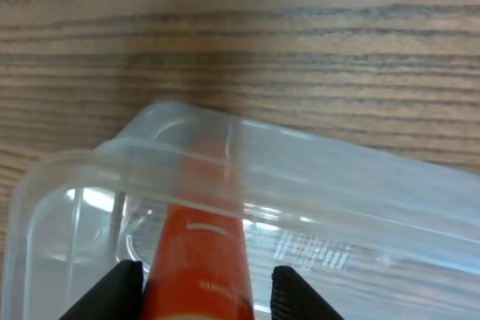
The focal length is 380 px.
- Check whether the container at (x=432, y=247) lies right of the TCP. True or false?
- True.
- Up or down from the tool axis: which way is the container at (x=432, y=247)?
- Down.
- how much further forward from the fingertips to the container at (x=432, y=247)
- 0.092 m.
